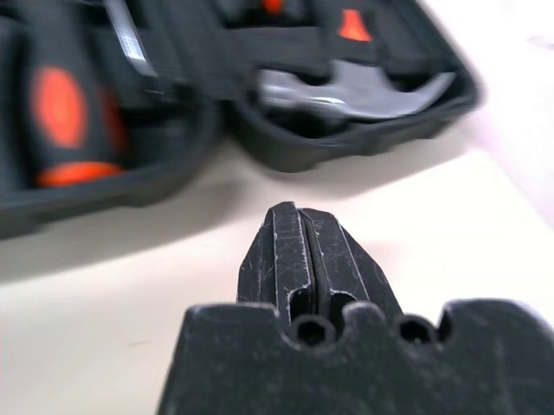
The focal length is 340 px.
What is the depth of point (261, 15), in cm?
17.9
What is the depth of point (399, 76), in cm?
18.8
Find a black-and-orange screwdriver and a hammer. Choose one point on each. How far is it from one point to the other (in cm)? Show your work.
Black-and-orange screwdriver: at (75, 136), depth ≈ 12.0 cm
Hammer: at (360, 92), depth ≈ 17.2 cm
Gap across the image ≈ 11.9 cm
Depth gap = 17.2 - 12.0 = 5.2 cm
Straight-line distance = sqrt(gap across the image^2 + depth gap^2) = sqrt(11.9^2 + 5.2^2) = 13.0 cm
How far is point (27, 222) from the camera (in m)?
0.111
